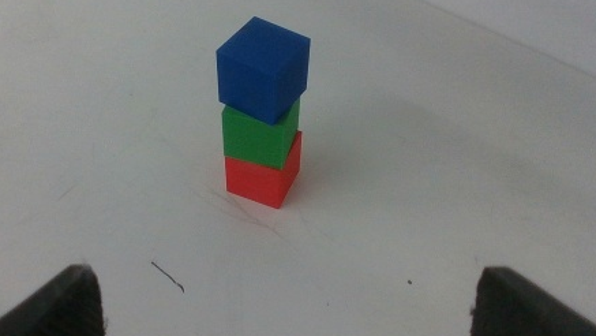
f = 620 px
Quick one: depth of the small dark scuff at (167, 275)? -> I'd say 18.9 inches.
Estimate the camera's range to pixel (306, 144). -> Depth: 22.6 inches.
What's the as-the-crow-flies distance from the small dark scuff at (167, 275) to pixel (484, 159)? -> About 12.0 inches.
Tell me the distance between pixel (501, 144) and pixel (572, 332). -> That's roughly 20.6 inches.
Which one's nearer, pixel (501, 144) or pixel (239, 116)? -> That would be pixel (239, 116).
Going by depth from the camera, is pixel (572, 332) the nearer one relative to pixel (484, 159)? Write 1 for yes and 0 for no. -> 1
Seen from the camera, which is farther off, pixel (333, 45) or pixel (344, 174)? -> Pixel (333, 45) is further.
